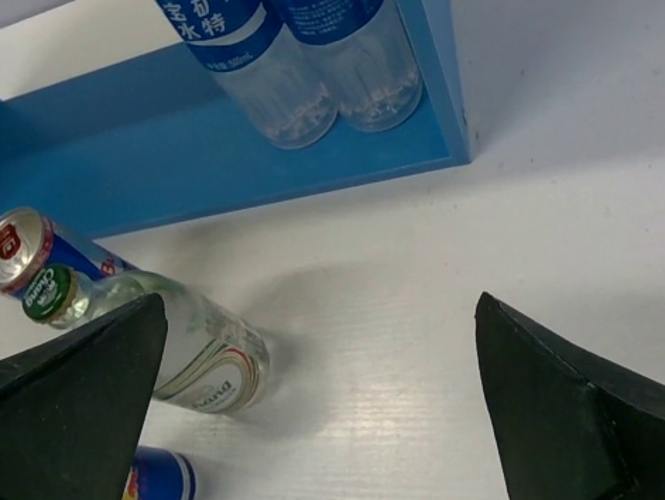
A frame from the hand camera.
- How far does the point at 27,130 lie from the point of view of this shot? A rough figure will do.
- 58 centimetres
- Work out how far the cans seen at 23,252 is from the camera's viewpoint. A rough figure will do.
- 32 centimetres
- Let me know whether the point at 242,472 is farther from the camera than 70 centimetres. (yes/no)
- no
